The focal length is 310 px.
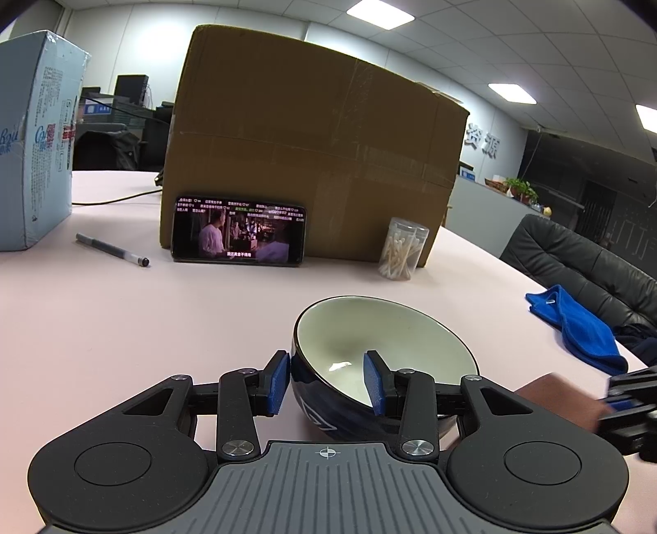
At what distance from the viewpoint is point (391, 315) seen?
20.5cm

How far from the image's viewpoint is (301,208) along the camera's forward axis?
1.238ft

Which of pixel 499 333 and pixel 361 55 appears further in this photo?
pixel 361 55

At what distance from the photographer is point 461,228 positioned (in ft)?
10.46

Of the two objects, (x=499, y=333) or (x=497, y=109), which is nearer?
(x=499, y=333)

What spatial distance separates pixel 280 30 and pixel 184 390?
436.6 centimetres

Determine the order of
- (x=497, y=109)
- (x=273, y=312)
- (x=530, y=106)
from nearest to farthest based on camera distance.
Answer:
(x=273, y=312) < (x=530, y=106) < (x=497, y=109)

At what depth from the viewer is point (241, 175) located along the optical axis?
0.34 m

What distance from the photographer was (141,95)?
253.2 centimetres

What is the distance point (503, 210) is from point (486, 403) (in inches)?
145.67

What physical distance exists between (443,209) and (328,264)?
0.689 ft

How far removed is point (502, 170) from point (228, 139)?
6.17 meters

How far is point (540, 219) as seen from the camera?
1.64 meters

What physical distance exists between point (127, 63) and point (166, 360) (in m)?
4.28

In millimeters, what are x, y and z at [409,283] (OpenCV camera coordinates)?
(114, -2, 427)

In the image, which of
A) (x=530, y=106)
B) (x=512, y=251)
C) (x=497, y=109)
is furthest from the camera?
(x=497, y=109)

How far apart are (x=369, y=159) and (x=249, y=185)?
0.16 meters

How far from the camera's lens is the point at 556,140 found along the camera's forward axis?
4080 millimetres

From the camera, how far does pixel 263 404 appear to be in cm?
9.3

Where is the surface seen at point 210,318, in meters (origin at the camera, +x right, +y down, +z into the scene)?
(-0.100, 0.029, 0.246)

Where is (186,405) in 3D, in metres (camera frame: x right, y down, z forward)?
(-0.043, 0.036, 0.079)

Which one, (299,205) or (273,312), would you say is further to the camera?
(299,205)

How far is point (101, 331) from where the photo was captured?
7.37 inches
